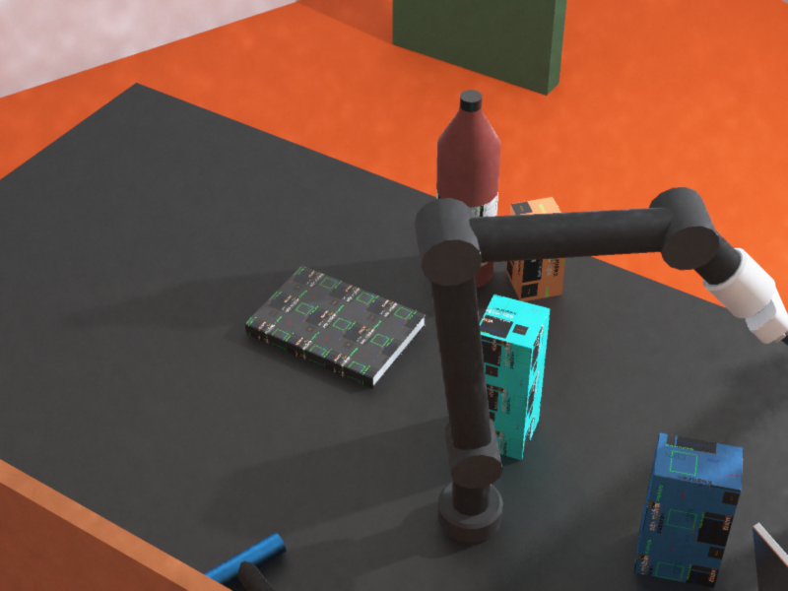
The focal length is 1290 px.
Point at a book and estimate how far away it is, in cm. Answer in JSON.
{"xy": [336, 325], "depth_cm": 181.7}
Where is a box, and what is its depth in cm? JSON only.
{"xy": [514, 369], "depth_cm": 155.5}
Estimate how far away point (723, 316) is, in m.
1.855
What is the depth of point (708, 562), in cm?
148.4
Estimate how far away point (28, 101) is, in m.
3.892
